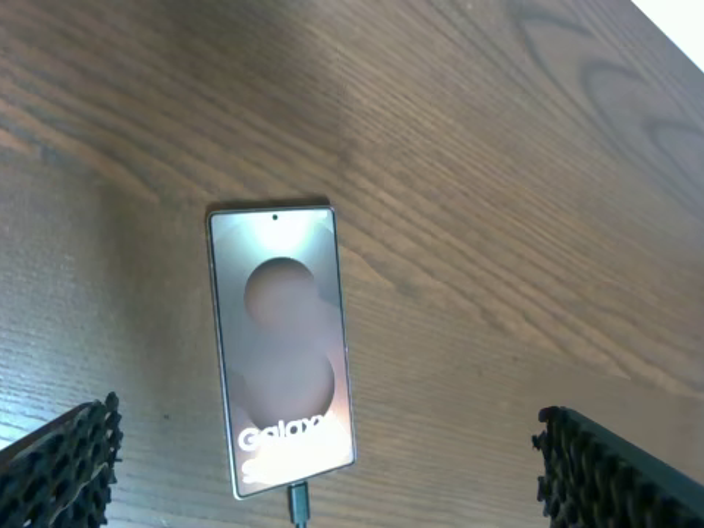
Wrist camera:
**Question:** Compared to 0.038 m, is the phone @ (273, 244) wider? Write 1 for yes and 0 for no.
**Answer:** 1

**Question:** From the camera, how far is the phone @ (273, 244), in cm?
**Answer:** 27.4 cm from the camera.

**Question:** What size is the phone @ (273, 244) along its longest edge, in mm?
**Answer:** Maybe 161 mm.

